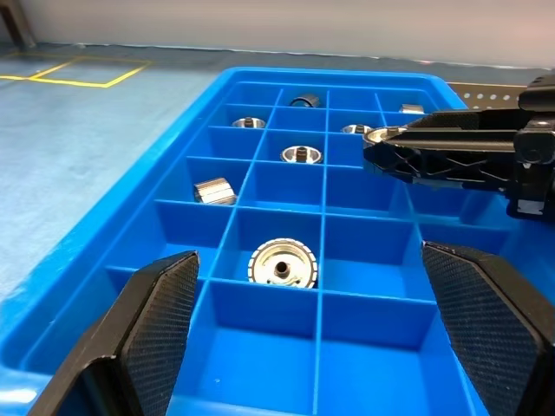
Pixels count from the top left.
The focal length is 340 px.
1. does the camera sit more than 40 centimetres from the spot at pixel (x=188, y=205)
no
2. What depth does the camera see the spot at pixel (x=196, y=107) at, in cm? Roughly is fine. Answer in a sentence.
The spot at pixel (x=196, y=107) sits about 27 centimetres away.
3. Is the spot at pixel (x=133, y=108) or is the spot at pixel (x=466, y=117) the farther one from the camera? Answer in a sentence.
The farther one is the spot at pixel (x=133, y=108).
4. Let me check the distance from the spot at pixel (x=461, y=272) to the spot at pixel (x=516, y=183). In cm, please. Roughly is fine. Tell me briefly.
Around 9 centimetres.
5. I'm wondering how far the spot at pixel (x=292, y=224) is from the spot at pixel (x=196, y=107). In cm, please. Roughly is fine. Tell me briefly.
Around 13 centimetres, point to point.
